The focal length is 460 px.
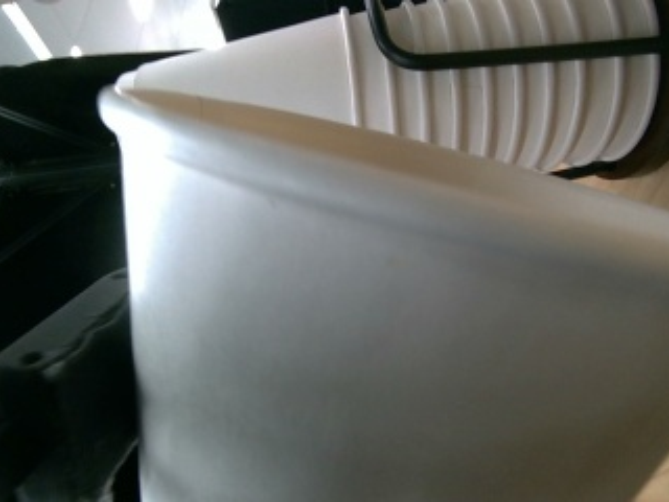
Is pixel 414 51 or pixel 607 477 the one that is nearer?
pixel 607 477

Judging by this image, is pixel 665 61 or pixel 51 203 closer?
pixel 665 61

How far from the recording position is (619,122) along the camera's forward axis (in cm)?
18.8

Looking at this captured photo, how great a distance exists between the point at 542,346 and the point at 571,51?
169 mm

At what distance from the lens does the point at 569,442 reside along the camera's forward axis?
2.06 inches

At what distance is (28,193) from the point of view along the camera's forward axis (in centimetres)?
165.9

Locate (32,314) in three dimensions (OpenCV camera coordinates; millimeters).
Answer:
(-1021, 216, 1572)

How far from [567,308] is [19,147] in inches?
76.08

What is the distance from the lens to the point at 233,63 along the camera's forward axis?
0.649 feet

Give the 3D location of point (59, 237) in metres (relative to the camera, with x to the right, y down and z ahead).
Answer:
(-0.956, -0.047, 1.616)

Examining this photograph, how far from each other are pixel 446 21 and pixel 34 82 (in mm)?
1678

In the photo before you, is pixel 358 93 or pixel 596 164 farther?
pixel 596 164

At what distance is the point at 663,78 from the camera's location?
0.178 m

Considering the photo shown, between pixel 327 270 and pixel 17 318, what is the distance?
6.066 ft

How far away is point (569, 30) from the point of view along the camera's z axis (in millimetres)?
176

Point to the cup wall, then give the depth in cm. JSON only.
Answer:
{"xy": [435, 346], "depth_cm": 4.6}

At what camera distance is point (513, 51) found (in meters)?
0.172

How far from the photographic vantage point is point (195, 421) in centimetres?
6.4
